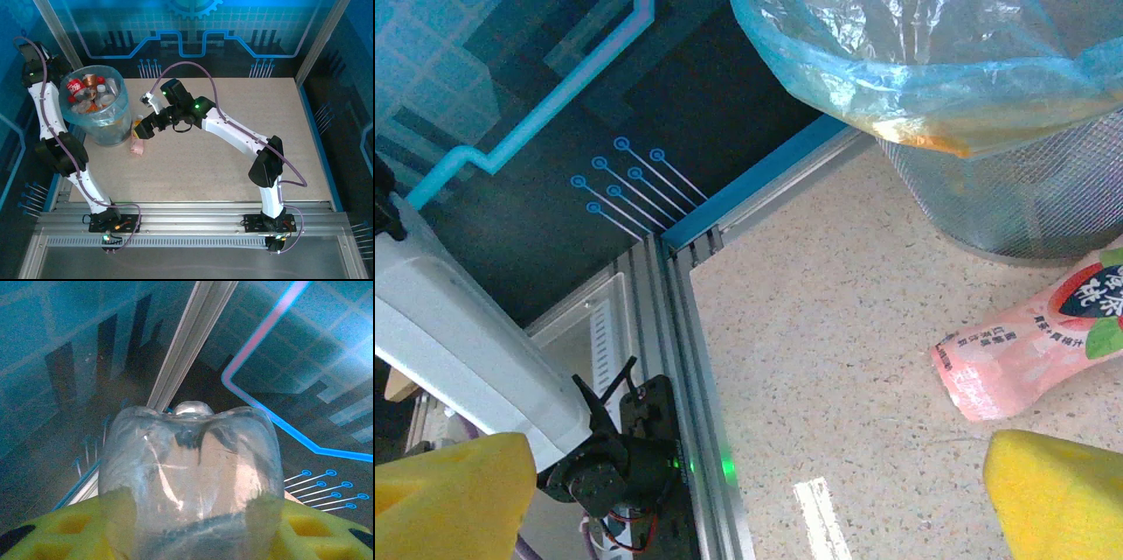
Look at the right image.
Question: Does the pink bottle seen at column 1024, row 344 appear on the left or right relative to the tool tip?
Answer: right

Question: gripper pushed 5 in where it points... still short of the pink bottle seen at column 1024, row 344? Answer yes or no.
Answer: yes

